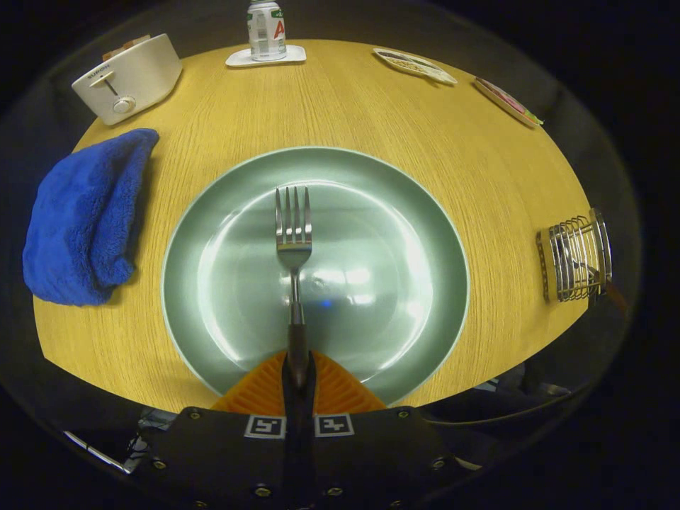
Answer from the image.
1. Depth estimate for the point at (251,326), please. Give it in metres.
It's 0.130 metres away.
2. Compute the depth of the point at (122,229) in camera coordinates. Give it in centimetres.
Close to 10.1 centimetres.
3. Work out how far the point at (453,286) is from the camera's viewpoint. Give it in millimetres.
Looks like 147 millimetres.
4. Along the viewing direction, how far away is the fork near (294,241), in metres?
0.143 metres or so.
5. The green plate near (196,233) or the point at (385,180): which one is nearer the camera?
The green plate near (196,233) is the nearer one.
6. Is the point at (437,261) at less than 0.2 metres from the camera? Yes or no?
Yes
